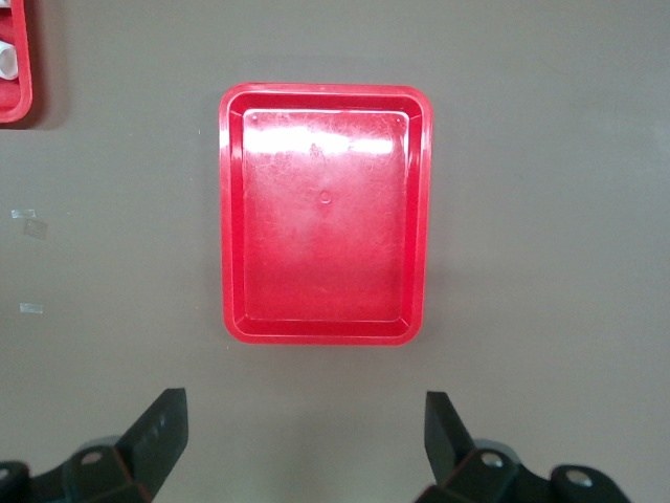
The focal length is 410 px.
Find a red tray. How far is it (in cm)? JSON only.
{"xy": [327, 162], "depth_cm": 53.5}
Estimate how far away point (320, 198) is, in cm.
54.3
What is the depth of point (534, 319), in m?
0.574
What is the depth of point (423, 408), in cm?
59.2
